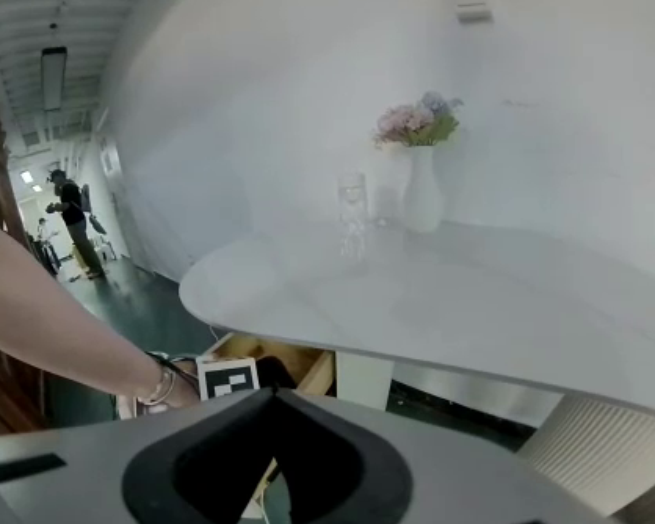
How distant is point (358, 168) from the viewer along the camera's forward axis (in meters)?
0.748

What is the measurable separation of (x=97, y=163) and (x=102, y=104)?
1265 millimetres

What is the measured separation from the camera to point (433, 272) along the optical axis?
395 mm

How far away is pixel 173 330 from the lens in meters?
1.521

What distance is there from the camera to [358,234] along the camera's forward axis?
1.969 feet

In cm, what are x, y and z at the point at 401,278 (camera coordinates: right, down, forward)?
(12.0, 2.6, 38.3)

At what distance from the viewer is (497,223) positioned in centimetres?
58.9

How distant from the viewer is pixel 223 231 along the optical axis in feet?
4.139

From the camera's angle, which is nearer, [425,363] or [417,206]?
[425,363]

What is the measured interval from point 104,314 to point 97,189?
2.809 meters

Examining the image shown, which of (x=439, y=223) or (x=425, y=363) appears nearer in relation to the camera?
(x=425, y=363)

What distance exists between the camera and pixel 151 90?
3.792ft

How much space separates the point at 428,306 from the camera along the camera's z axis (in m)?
0.306

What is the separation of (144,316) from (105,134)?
7.671 feet

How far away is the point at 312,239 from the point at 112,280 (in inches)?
136.30

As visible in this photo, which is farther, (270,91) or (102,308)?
(102,308)

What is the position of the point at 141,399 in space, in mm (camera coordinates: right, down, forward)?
(-217, 166, 202)

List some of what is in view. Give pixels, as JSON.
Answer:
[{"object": "glass", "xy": [351, 218]}]
